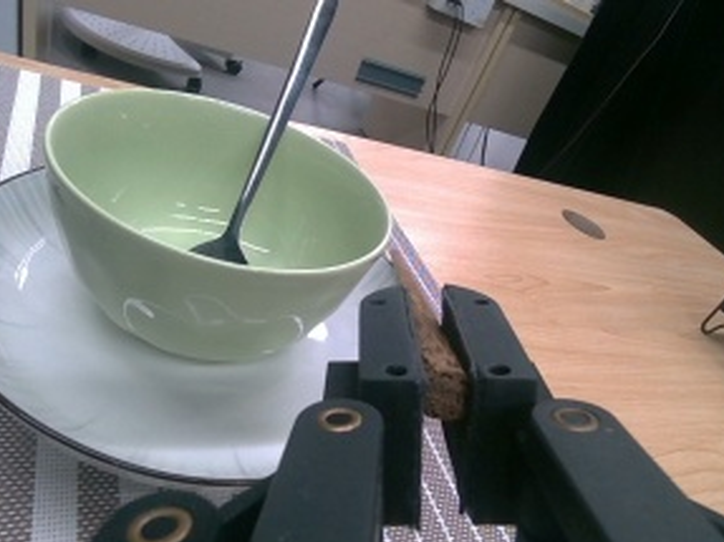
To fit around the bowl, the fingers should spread 0.094 m.
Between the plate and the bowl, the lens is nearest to the plate.
